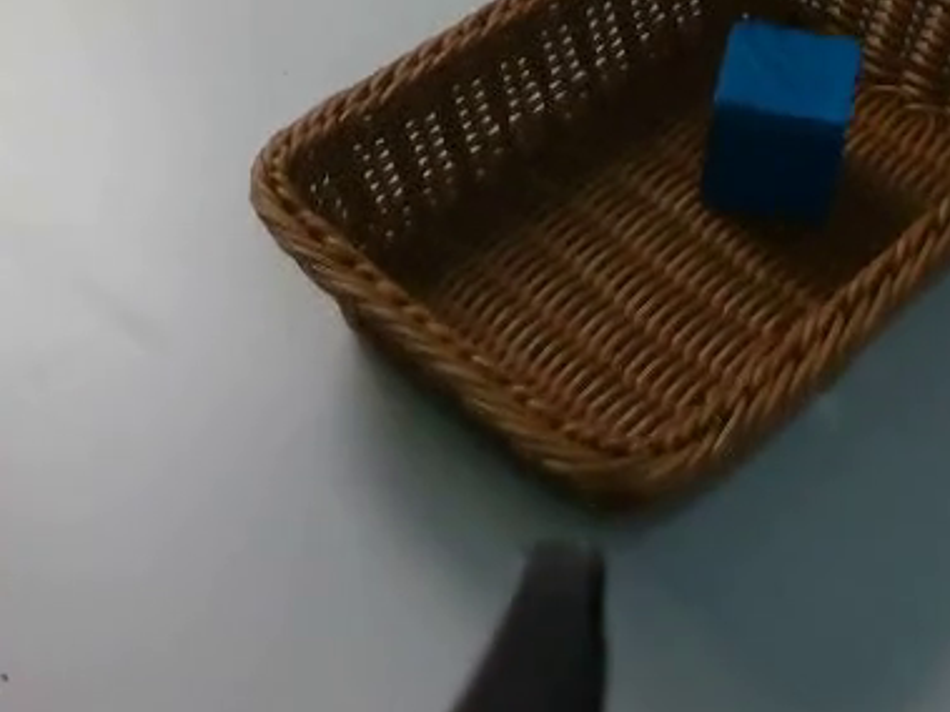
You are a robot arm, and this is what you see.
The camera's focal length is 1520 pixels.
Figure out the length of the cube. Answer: 0.070 meters
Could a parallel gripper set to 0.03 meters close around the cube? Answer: no
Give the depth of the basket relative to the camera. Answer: 0.565 meters
